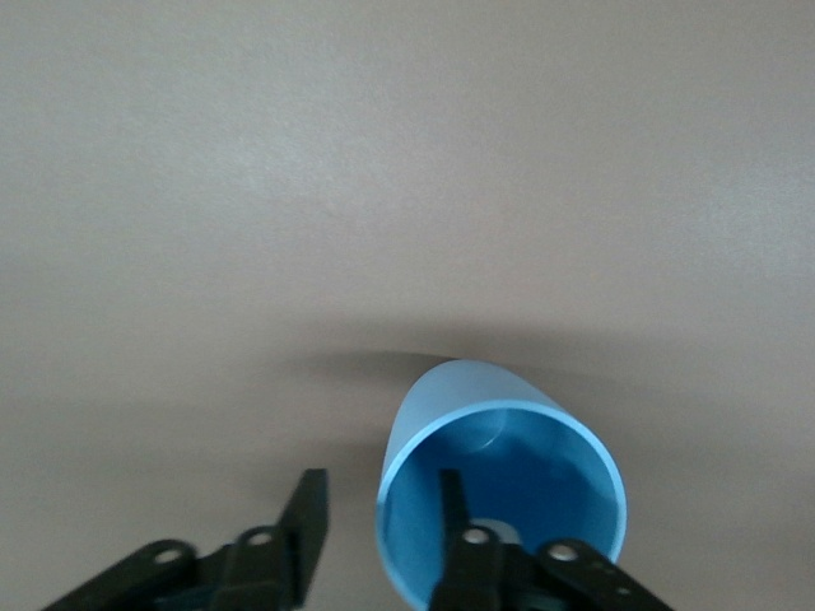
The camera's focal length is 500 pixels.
Q: How distant is the blue cup located at (x=503, y=503) from the gripper fingertips? Measure in centimetres. Just the number.
A: 7.3
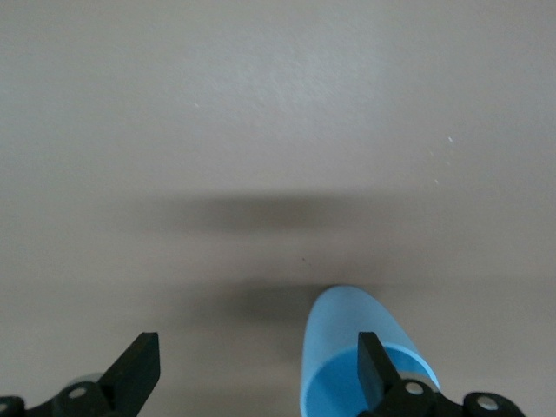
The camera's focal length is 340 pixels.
Q: How distant is the cup located at (x=347, y=348) from the gripper fingertips? Measure in centimetres. Just the number.
A: 5.1
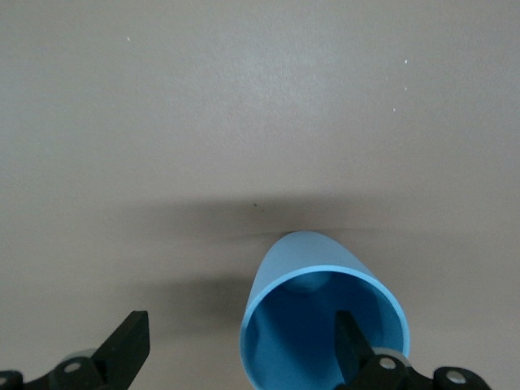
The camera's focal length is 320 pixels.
Q: How distant is the blue cup located at (x=309, y=267) from the gripper fingertips? Measure in centimetres. Just the number.
A: 5.2
